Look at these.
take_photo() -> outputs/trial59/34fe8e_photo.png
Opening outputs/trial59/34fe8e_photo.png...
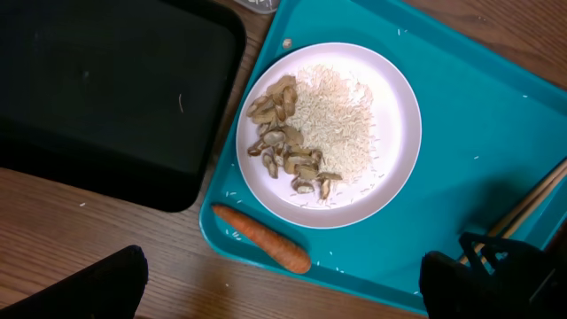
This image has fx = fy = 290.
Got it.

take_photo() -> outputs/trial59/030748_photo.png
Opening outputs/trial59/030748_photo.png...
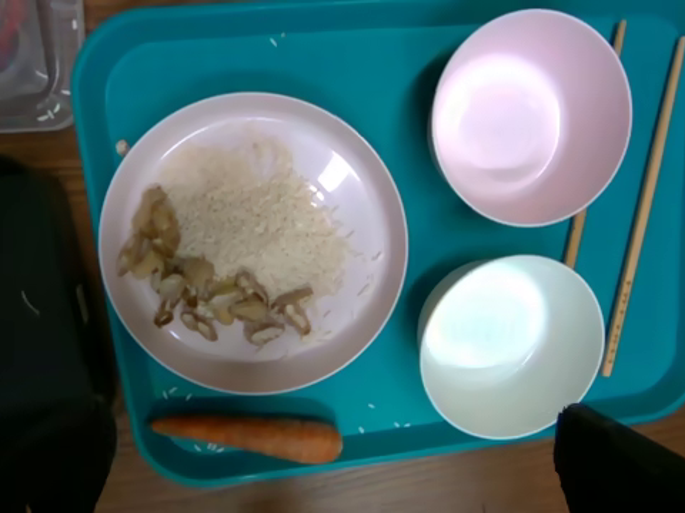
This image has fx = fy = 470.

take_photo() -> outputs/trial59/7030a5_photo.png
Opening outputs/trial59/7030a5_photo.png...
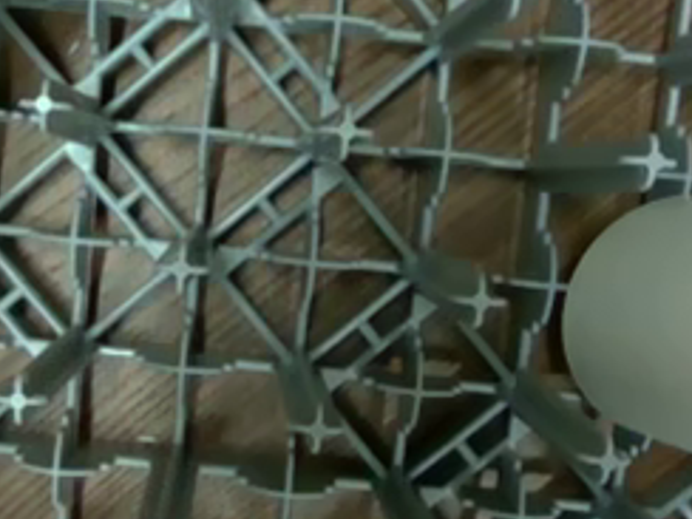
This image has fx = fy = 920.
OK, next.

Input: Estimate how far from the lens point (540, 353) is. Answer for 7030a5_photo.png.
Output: about 32.2 centimeters
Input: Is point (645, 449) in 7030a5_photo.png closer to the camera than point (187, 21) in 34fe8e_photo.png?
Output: no
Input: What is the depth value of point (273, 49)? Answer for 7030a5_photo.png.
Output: about 30.4 centimeters
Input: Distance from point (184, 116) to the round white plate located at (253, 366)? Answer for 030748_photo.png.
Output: about 16.5 centimeters
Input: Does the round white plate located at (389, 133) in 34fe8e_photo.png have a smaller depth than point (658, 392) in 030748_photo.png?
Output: yes
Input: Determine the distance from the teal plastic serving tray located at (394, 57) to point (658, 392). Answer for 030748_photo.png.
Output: about 31.7 centimeters
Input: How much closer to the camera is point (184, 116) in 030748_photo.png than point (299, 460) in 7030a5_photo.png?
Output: 4.9 centimeters
